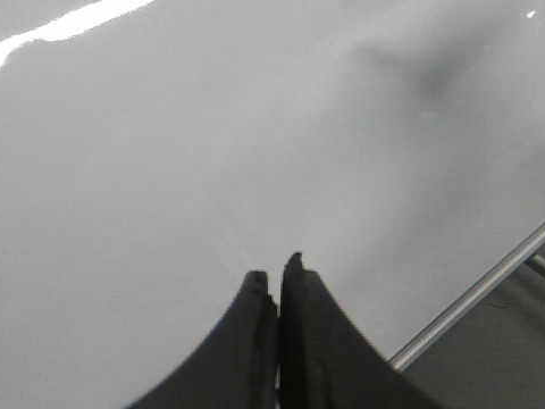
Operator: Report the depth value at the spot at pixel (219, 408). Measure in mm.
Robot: 70 mm
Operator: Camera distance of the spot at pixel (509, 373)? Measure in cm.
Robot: 119.4 cm
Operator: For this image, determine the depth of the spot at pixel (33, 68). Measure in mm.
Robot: 301 mm
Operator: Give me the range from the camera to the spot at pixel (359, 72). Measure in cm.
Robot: 40.1 cm
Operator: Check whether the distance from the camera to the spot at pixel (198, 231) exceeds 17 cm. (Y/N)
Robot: Y
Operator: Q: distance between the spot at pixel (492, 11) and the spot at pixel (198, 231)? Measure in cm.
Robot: 29.4 cm
